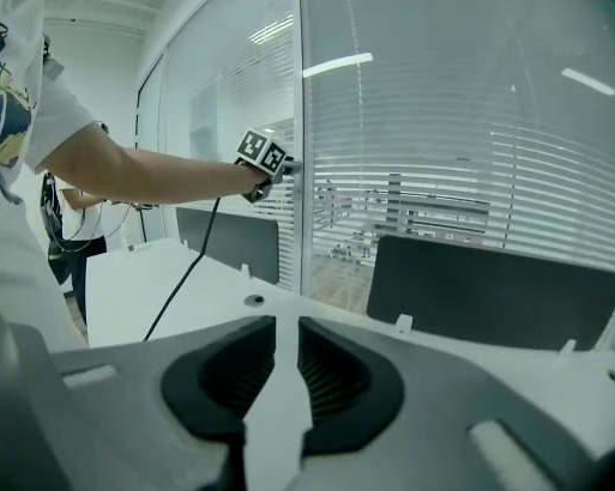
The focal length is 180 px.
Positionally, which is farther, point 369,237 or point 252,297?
point 252,297

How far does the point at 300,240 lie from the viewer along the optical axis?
0.568m

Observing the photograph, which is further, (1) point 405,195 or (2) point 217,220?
(2) point 217,220

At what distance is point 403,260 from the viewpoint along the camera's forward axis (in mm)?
416

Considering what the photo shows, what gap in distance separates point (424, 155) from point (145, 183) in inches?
22.06

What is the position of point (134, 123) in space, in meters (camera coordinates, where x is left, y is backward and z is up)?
(1.976, -1.262, 1.384)

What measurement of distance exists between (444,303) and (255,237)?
0.592 m

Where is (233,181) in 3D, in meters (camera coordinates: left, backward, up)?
(0.144, -0.321, 0.125)

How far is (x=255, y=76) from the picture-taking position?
1.579 feet

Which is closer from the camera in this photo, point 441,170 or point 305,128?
point 441,170

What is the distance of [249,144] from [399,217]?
15.14 inches

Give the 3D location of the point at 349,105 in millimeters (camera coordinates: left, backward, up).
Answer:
(-123, -405, 370)

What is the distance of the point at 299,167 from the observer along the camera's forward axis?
0.499 meters

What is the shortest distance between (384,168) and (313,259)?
32.9 cm

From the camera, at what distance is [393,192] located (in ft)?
1.385

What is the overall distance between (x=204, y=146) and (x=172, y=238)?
0.743 m

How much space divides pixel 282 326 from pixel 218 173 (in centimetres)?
39.9

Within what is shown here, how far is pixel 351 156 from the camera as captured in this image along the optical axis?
44.6cm

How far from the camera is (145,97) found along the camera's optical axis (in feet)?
3.431

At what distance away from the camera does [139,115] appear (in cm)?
118.1

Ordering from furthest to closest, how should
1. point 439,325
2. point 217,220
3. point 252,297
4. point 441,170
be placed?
point 217,220, point 252,297, point 439,325, point 441,170

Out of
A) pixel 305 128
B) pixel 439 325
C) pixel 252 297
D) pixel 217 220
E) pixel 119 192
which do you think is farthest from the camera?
pixel 217 220

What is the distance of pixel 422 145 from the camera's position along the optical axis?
359 millimetres
